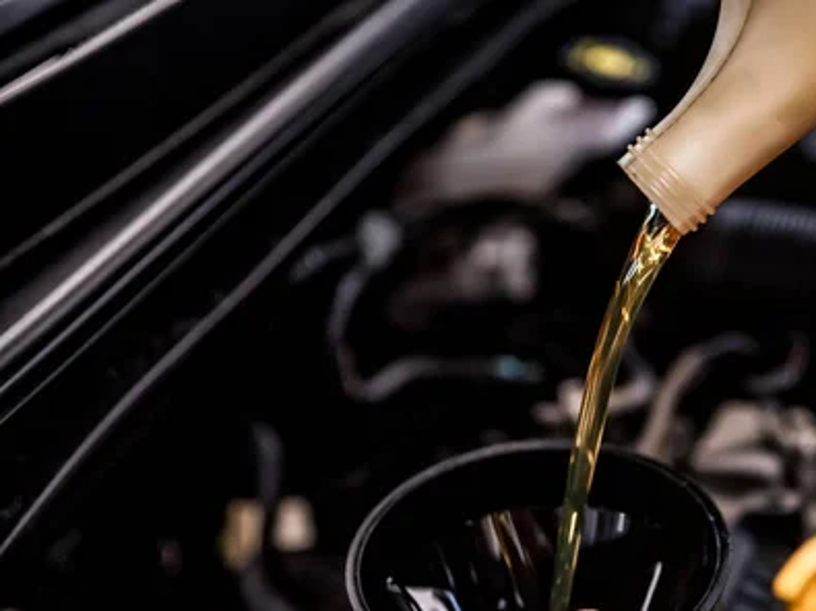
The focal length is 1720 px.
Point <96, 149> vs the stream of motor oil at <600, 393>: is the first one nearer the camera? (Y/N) N
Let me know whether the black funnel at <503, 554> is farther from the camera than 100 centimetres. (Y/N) N
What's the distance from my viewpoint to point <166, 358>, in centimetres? Approximately 79.0 centimetres.
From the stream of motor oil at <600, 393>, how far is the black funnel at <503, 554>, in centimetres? Somewhere around 10.0 centimetres.
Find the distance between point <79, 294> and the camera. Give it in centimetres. Maybe 72.7 centimetres.
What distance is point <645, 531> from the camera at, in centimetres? Around 70.0 centimetres.
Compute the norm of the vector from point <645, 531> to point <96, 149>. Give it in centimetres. Best guess: 30.5 centimetres.
